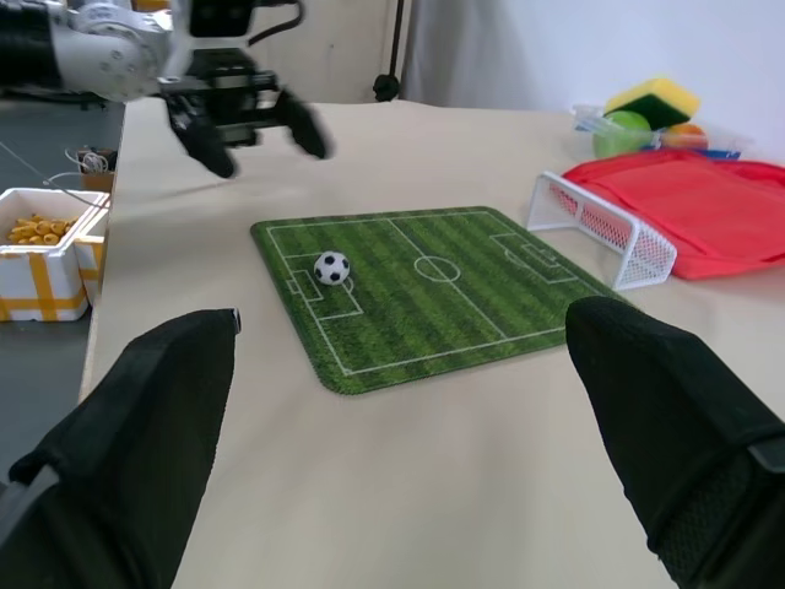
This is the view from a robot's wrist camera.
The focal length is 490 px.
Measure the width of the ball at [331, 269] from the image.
2.4 cm or so.
